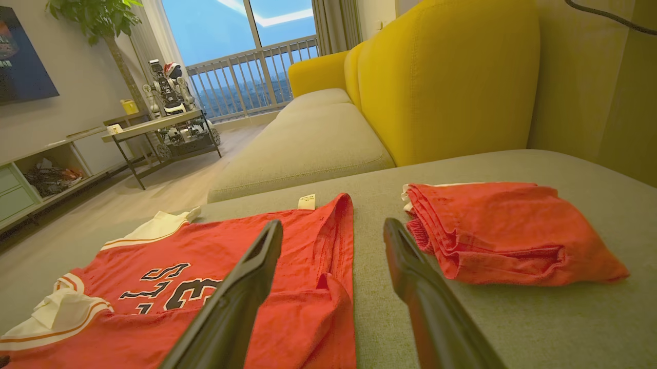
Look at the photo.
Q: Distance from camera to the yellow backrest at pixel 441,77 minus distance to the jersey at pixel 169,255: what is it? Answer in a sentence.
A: The yellow backrest at pixel 441,77 is more remote from the camera than the jersey at pixel 169,255 by 18.4 cm.
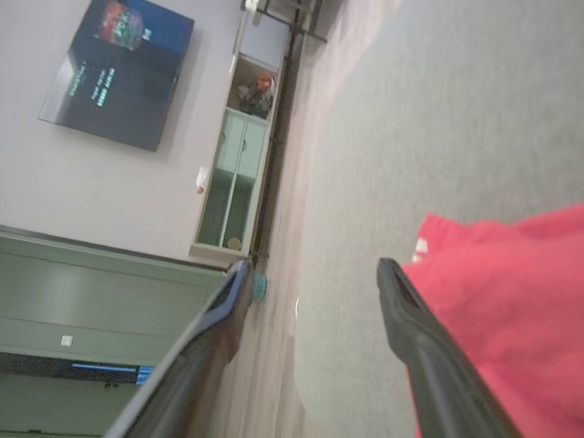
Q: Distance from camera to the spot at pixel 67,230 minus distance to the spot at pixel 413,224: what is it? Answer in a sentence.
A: The spot at pixel 67,230 is more remote from the camera than the spot at pixel 413,224 by 195.9 cm.
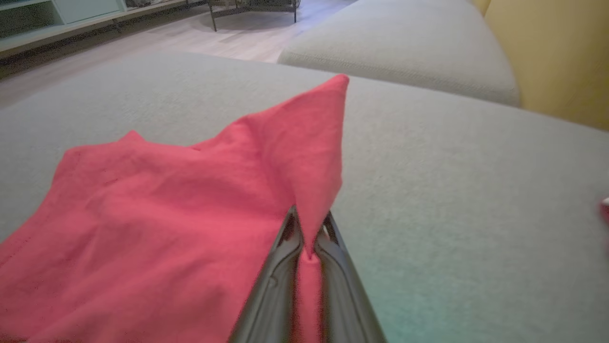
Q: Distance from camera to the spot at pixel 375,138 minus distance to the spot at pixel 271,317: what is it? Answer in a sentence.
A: The spot at pixel 375,138 is more remote from the camera than the spot at pixel 271,317 by 16.7 cm.
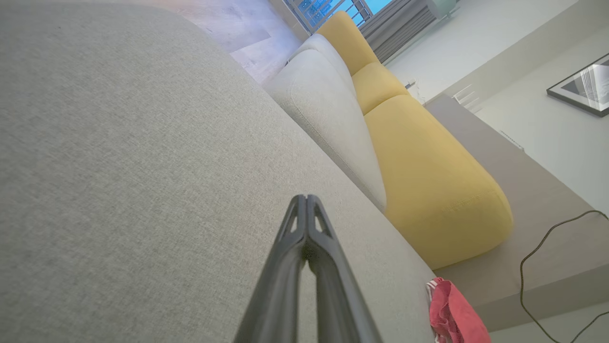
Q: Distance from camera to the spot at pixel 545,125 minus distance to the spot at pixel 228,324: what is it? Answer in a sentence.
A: The spot at pixel 545,125 is more remote from the camera than the spot at pixel 228,324 by 112.7 cm.
